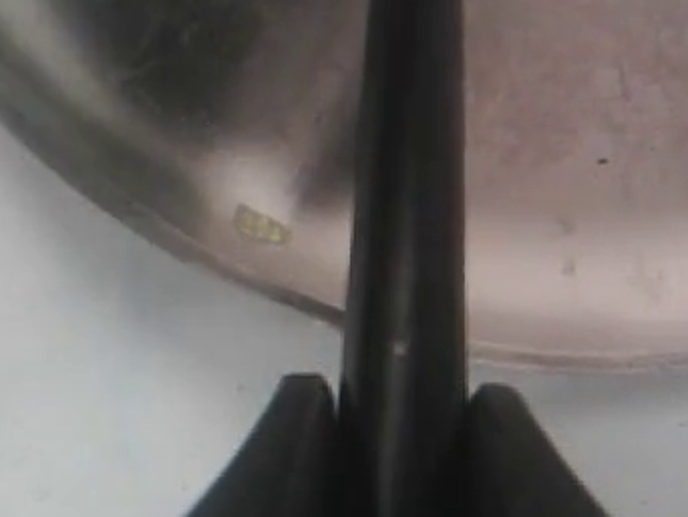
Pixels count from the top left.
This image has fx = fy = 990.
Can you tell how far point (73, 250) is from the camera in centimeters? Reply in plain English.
Around 16.6 cm.

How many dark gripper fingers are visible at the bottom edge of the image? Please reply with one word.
Two

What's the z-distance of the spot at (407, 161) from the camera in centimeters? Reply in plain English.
12.3 cm.

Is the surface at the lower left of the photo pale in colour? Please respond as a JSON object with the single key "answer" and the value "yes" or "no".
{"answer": "yes"}

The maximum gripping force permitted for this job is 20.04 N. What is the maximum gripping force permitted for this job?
The maximum permitted gripping force is 20.04 N.

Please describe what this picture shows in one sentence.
The picture shows a long dark rod-like object in front of a shiny metallic dish with a curved rim, which rests on a whitish surface and bears a small yellowish patch.

